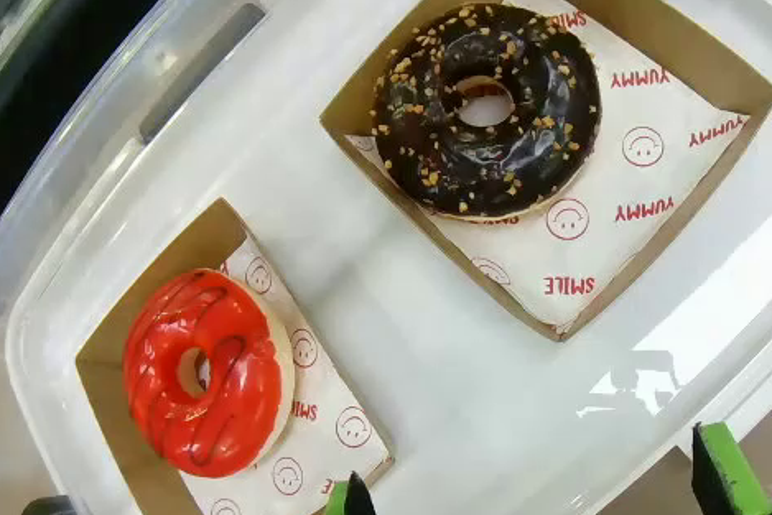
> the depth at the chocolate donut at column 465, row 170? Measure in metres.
0.225 m
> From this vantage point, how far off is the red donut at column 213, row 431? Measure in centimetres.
23.9 cm
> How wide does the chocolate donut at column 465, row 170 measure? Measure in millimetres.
90 mm
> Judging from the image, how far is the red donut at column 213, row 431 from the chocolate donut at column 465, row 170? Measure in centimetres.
15.6 cm
